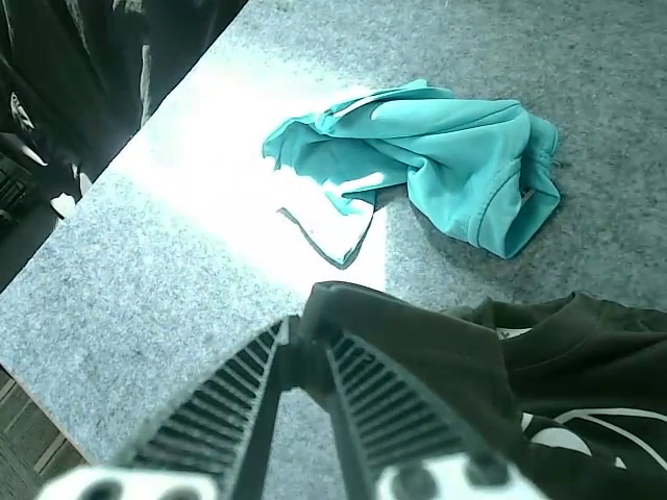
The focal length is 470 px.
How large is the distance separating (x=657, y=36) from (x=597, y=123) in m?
0.094

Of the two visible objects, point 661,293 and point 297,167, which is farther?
point 297,167

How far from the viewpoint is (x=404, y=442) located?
0.087 m

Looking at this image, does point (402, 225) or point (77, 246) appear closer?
point (402, 225)

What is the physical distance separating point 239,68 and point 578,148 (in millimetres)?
314

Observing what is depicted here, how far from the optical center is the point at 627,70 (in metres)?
0.355

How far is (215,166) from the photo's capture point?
0.420 meters

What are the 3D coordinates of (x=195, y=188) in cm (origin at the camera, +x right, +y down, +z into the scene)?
(-12.0, -5.5, 41.6)

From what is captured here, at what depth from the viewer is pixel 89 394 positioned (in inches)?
14.08

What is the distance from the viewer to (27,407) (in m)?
1.212

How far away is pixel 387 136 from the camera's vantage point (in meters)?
0.338

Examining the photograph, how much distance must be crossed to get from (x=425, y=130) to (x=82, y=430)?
327mm

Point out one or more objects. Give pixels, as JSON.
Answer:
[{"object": "dark brown shirt", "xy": [500, 355]}]

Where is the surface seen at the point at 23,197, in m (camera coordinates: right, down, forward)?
(-0.894, -0.155, 1.368)

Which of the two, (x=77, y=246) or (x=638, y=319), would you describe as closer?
(x=638, y=319)

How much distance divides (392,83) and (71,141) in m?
0.597

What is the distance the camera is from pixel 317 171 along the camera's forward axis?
375 mm

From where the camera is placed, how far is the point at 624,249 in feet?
1.001
